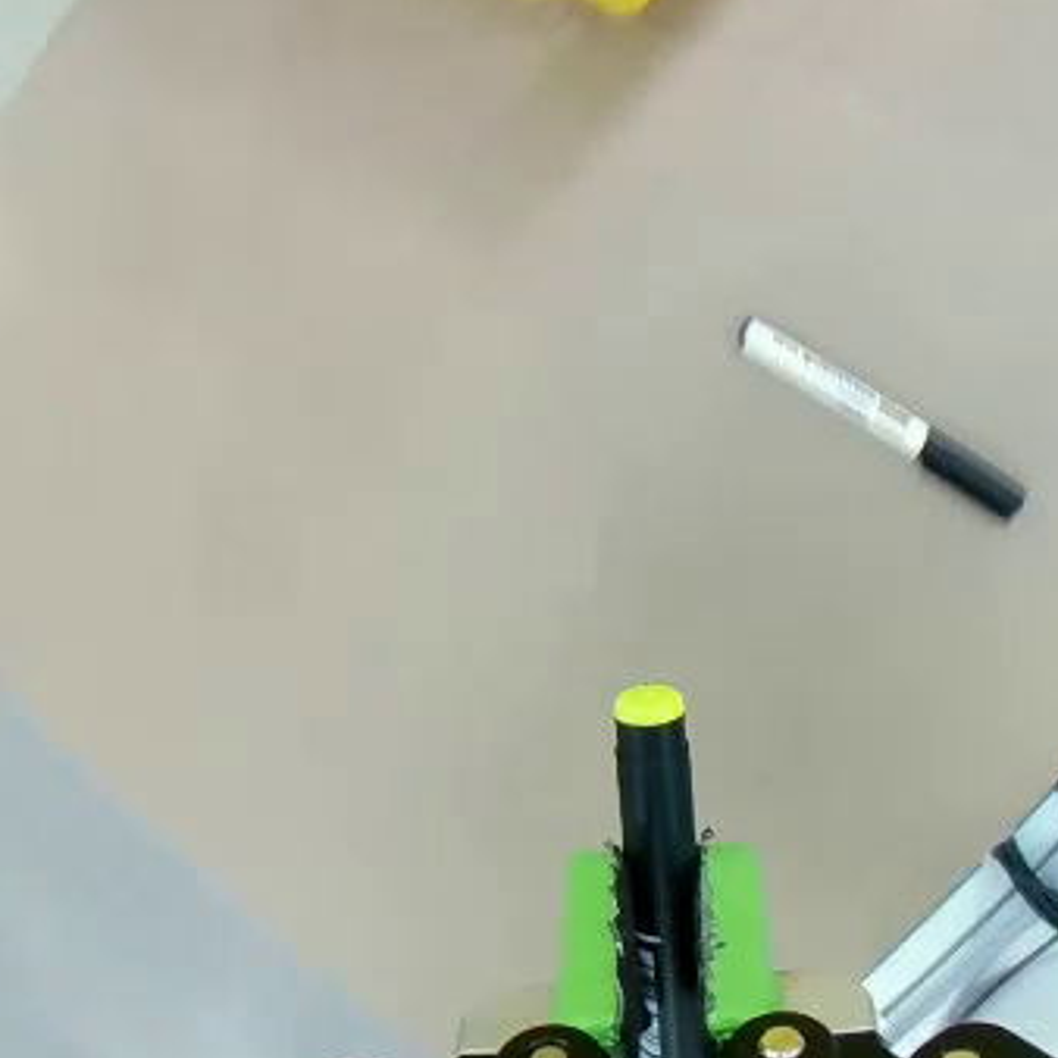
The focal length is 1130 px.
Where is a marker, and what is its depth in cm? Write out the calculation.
Pixel: (906, 433)
Edges: (739, 328), (1022, 507)
Span in pixels = √((1022 - 739)² + (507 - 328)²) = 335 px
Physical span ≈ 14.1 cm
Depth = focal length × physical span / span in pixels = 1130 × 14.1 / 335 = 47.6 cm
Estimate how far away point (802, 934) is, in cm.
51.3
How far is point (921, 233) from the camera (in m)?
0.443
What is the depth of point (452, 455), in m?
0.491
